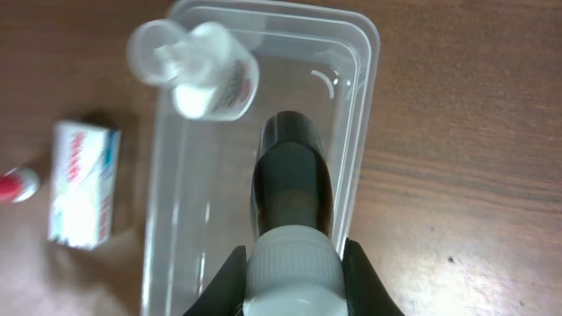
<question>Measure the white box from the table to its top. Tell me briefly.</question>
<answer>The white box stands 2.9 cm high.</answer>
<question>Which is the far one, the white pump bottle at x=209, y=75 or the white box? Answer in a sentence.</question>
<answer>Depth comparison of the white pump bottle at x=209, y=75 and the white box: the farther is the white box.</answer>
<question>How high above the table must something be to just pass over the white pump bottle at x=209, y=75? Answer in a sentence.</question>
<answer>The top of the white pump bottle at x=209, y=75 is 14.4 cm above the table.</answer>
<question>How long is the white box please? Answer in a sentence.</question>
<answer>The estimate for the length of the white box is 12.7 cm.</answer>
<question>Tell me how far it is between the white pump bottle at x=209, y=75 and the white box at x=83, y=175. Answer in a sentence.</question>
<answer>The 3D distance between the white pump bottle at x=209, y=75 and the white box at x=83, y=175 comes to 19.9 cm.</answer>
